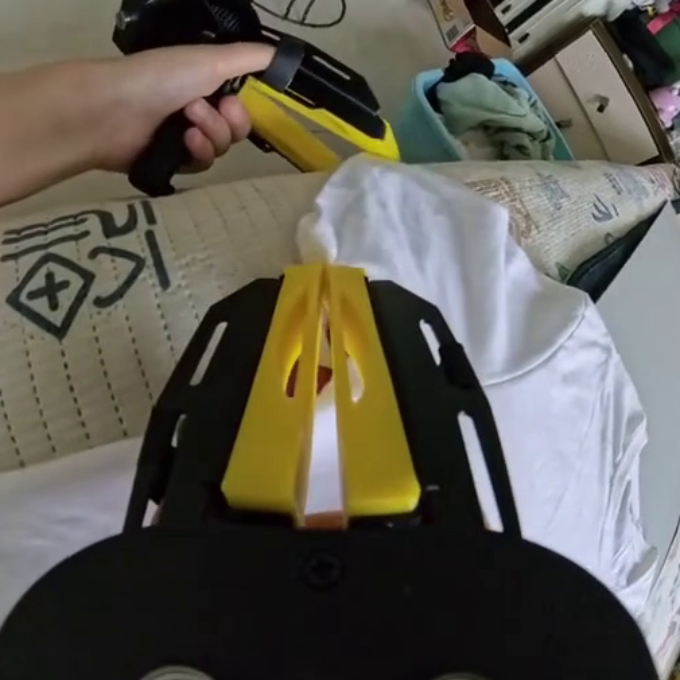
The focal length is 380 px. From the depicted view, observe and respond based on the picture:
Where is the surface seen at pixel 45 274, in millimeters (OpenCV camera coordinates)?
(-166, -31, 171)

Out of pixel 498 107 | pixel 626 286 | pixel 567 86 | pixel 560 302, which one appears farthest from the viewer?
pixel 567 86

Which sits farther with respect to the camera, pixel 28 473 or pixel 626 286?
pixel 626 286

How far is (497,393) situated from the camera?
0.288 meters

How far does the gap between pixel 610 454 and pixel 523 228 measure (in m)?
0.297

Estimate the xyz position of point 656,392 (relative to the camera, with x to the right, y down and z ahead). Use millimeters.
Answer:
(558, 116, 539)

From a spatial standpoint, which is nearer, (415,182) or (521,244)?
(415,182)

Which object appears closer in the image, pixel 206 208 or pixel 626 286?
pixel 206 208

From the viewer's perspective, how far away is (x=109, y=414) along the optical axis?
17.3 centimetres

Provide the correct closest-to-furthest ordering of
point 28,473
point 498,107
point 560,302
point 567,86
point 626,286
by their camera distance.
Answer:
point 28,473 → point 560,302 → point 626,286 → point 498,107 → point 567,86

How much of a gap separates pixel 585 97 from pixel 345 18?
115.3cm

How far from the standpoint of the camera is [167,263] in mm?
208

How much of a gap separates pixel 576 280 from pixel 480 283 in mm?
224

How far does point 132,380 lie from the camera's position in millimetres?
183

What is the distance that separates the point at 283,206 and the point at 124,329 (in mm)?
138

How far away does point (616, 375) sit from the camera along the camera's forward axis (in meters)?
0.413

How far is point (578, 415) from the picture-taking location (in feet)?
1.167

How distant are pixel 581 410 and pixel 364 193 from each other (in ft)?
1.046

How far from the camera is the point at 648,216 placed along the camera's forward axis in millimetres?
736

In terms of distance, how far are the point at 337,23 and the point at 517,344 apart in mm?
1513

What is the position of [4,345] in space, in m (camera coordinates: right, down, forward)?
(-0.173, 0.010, 0.151)

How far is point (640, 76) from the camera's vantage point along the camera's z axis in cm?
112.4

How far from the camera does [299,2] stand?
1.080 meters
